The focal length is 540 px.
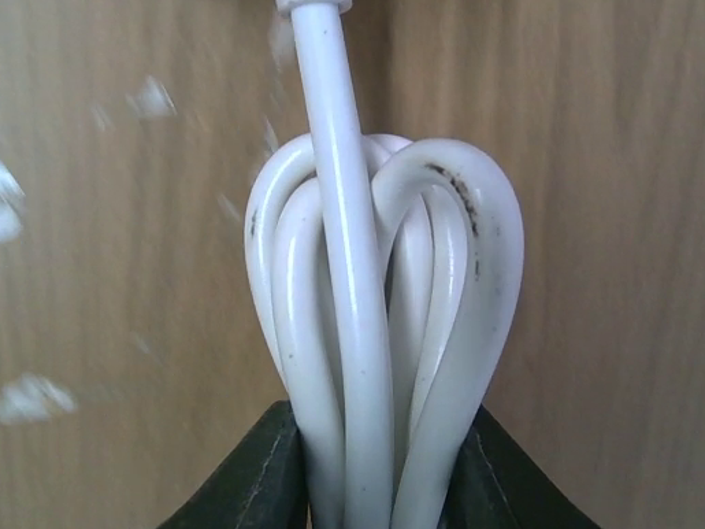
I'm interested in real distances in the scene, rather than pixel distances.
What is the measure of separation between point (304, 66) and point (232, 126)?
0.089 feet

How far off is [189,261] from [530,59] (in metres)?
0.077

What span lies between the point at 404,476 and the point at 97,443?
0.195ft

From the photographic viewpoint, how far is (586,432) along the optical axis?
0.121 metres

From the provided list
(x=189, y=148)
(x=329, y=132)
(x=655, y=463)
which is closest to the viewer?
(x=329, y=132)

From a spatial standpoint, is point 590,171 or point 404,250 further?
point 590,171

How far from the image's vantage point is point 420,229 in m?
0.084

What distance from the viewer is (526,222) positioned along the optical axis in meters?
0.109

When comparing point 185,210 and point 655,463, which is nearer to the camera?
point 185,210

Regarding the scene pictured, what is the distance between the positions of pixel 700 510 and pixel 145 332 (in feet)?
0.451

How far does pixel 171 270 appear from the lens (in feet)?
0.325

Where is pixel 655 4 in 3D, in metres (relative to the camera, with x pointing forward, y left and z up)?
(0.106, -0.063, 0.054)

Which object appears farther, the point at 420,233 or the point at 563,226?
the point at 563,226

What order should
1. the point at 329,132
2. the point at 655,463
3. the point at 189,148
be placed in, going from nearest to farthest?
the point at 329,132 → the point at 189,148 → the point at 655,463

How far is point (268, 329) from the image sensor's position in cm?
8.5

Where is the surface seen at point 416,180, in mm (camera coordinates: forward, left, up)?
(74, -9, 12)

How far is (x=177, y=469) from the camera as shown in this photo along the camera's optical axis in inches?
4.16

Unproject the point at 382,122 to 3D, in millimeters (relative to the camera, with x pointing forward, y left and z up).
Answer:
(101, -6, 27)

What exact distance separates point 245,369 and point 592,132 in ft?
0.279

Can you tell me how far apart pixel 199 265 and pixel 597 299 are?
0.275 feet

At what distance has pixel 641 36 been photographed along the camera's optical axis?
10.7 cm

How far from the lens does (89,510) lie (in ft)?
0.341

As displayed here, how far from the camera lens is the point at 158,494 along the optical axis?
4.17 inches
